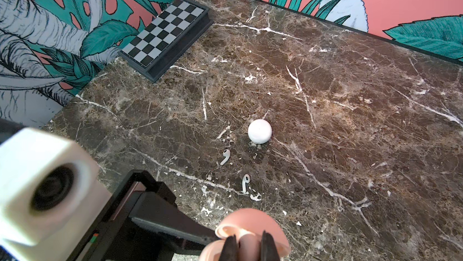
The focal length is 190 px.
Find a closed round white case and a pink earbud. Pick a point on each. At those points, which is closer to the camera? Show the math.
Closed round white case: at (260, 130), depth ≈ 37.8 cm
Pink earbud: at (248, 249), depth ≈ 8.9 cm
Comparison: 8.9 < 37.8
Closer to the camera: pink earbud
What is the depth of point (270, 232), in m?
0.11
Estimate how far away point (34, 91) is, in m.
0.47
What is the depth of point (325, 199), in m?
0.33
